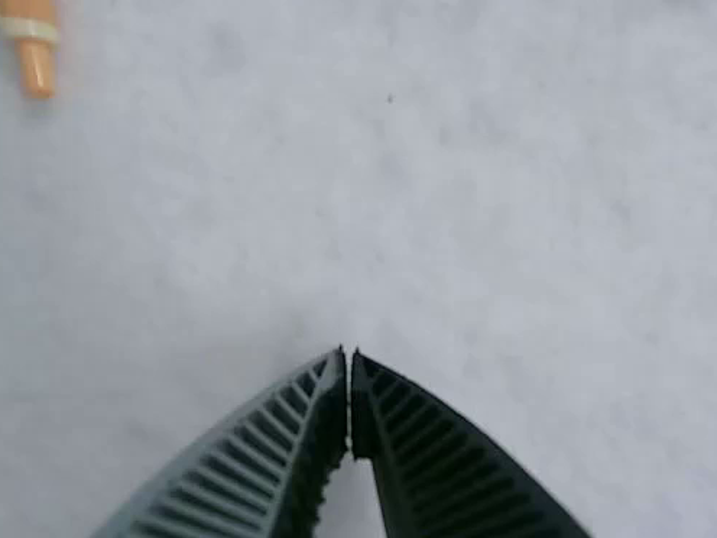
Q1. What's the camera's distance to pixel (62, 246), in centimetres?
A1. around 16.2 cm

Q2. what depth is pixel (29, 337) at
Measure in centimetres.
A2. around 16.3 cm

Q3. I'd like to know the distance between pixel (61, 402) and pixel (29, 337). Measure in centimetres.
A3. around 1.8 cm

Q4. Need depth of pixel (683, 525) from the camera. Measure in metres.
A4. around 0.160 m

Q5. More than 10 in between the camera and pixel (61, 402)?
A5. nope

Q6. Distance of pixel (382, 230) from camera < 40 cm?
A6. yep

